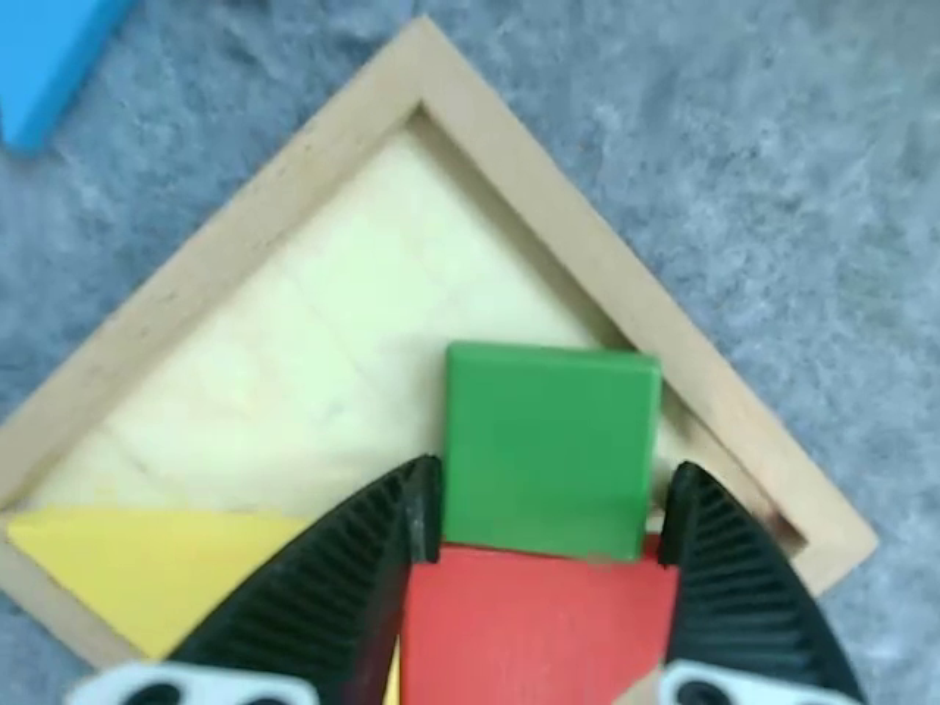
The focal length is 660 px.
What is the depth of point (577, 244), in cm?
11.1
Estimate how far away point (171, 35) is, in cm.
11.1
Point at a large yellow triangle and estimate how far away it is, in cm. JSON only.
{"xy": [152, 572], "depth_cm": 11.8}
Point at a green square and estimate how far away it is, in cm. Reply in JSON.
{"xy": [550, 426], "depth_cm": 10.7}
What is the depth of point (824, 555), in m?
0.122
